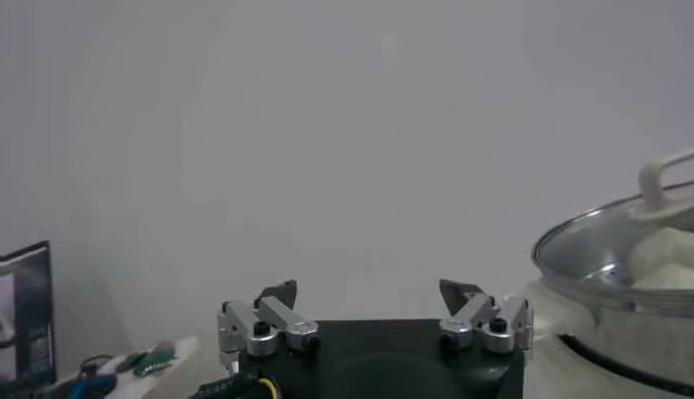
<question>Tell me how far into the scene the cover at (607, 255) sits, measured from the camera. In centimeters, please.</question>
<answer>Looks like 42.3 centimeters.</answer>
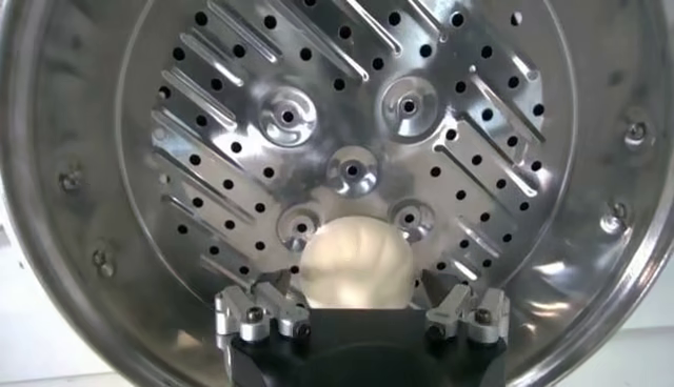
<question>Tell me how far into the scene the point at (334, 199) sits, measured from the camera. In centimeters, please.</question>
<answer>Looks like 22.5 centimeters.</answer>
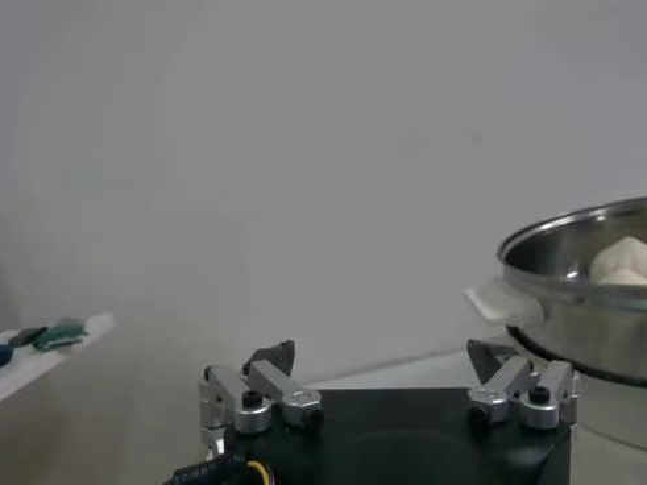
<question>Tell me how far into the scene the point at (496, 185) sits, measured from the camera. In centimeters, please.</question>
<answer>Looks like 64.6 centimeters.</answer>
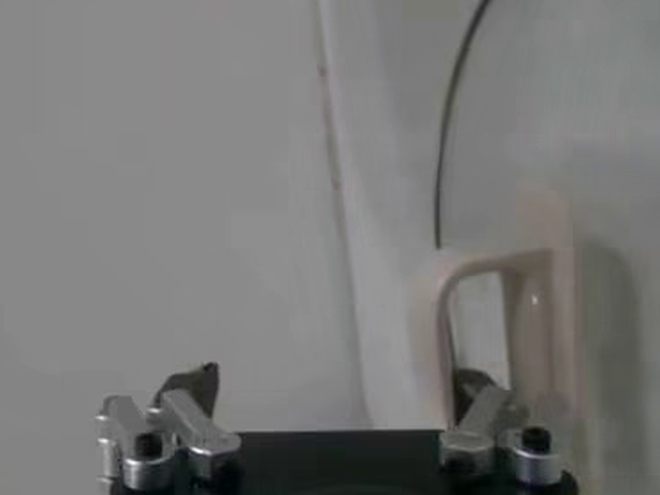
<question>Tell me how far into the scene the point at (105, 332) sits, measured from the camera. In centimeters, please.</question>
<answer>Looks like 53.9 centimeters.</answer>
